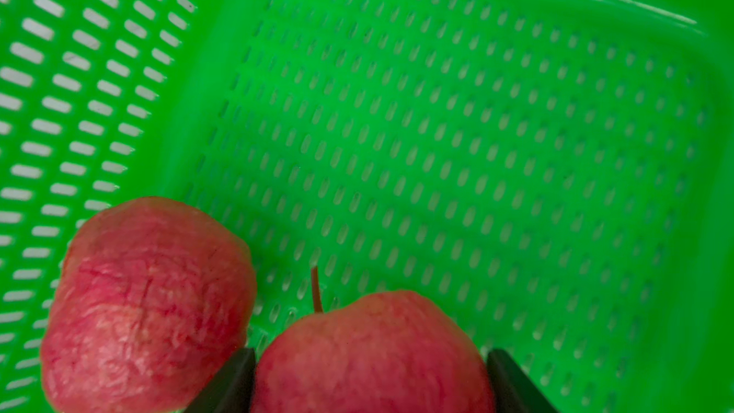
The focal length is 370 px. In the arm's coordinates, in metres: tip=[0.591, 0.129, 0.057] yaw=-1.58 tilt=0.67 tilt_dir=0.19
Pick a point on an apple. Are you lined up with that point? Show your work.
Apple: at (368, 399)
Where the gripper would land if lowered vertically: (372, 378)
Offset right in the image ≈ 0.003 m
Offset up in the image ≈ 0.005 m (measured in the arm's xy plane; from this camera angle, the point appears below the landing spot)
Image right, in the arm's axes = (cos(yaw), sin(yaw)) = (cos(-1.58), sin(-1.58)) = (-0.009, -1.000)
Image up, in the arm's axes = (-sin(yaw), cos(yaw)) = (1.000, -0.009)
Move = offset right × image right + offset up × image up = 0.003 × (-0.009, -1.000) + 0.005 × (1.000, -0.009) = (0.005, -0.003) m
New position = tip + move = (0.591, 0.129) + (0.005, -0.003) = (0.596, 0.126) m
Distance to move = √(0.005² + (-0.003)²) = 0.006 m
Lined up (within 0.02 m)? 0.006 < 0.02, so yes
